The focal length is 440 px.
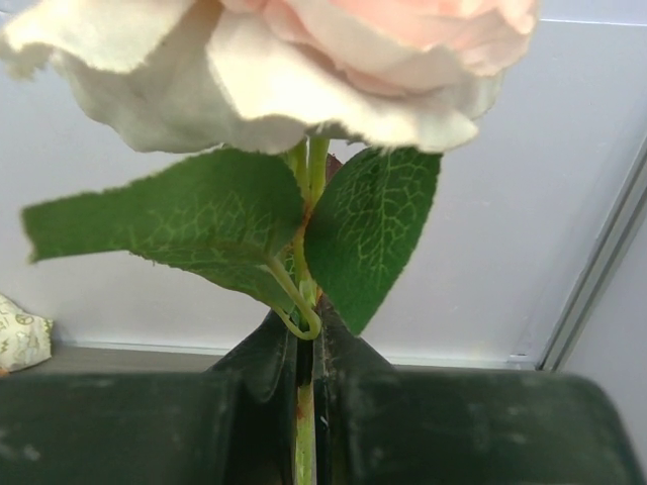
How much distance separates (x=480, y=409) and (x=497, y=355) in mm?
878

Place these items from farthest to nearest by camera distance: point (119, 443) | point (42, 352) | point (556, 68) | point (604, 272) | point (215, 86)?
1. point (42, 352)
2. point (604, 272)
3. point (556, 68)
4. point (215, 86)
5. point (119, 443)

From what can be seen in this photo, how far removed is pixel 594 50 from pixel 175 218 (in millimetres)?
634

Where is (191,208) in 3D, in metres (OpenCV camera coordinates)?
(-0.022, -0.006, 0.074)

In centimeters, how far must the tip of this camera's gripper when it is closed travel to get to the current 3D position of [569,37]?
56.1

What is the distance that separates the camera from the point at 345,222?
9.4 cm

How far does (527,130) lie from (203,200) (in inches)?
24.26

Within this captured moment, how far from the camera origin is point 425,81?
64mm

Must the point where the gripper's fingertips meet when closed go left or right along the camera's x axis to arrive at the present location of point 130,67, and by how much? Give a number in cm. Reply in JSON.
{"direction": "left", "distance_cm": 1.9}

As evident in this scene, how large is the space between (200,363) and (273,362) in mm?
766

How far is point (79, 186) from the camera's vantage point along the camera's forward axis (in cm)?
65.4

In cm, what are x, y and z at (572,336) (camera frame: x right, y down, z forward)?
(43.3, 16.5, 76.2)

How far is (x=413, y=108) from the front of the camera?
0.217 feet

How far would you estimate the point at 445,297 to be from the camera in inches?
29.65

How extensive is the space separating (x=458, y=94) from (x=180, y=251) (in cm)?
5.2

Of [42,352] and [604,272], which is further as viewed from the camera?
[42,352]

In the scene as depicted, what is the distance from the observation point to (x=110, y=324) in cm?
80.6

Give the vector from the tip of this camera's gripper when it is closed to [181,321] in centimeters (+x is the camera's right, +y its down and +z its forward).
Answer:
(-25.6, 12.6, 64.9)

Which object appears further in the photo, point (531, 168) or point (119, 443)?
point (531, 168)

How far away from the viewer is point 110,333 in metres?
0.819

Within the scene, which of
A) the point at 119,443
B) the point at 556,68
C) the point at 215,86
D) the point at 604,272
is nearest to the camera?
the point at 119,443

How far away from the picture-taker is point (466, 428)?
0.103 ft

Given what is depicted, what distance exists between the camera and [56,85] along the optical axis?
57.6cm

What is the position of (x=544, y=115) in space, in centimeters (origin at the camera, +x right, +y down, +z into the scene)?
(29.3, -16.8, 58.5)

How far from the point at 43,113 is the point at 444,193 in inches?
22.76

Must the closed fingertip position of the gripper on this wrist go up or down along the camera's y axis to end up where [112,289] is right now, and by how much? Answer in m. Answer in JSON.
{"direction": "down", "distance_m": 0.063}

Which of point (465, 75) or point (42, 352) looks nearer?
point (465, 75)
